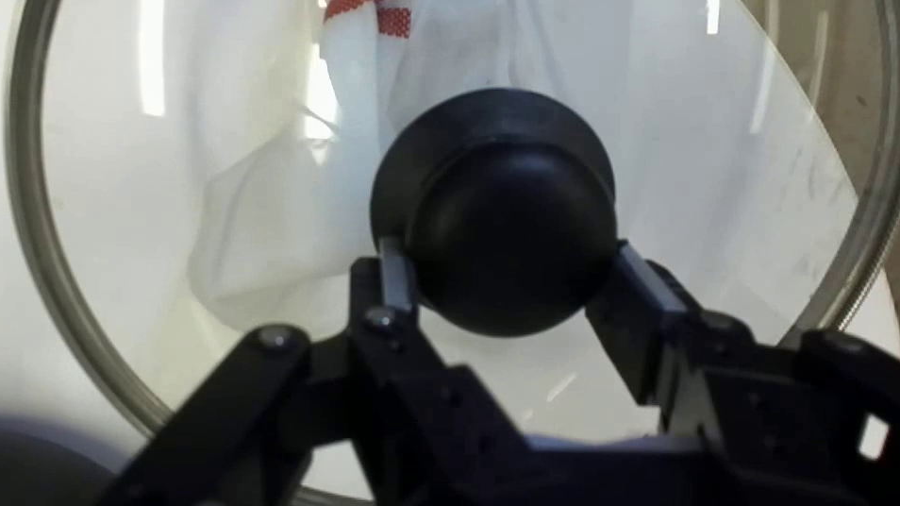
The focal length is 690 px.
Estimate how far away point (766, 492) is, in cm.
7.8
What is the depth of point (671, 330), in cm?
13.0
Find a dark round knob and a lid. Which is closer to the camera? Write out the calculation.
Dark round knob: at (491, 186), depth ≈ 14.7 cm
Lid: at (270, 7), depth ≈ 30.1 cm
Depths: 14.7 < 30.1
Answer: dark round knob
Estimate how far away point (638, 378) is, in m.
0.141
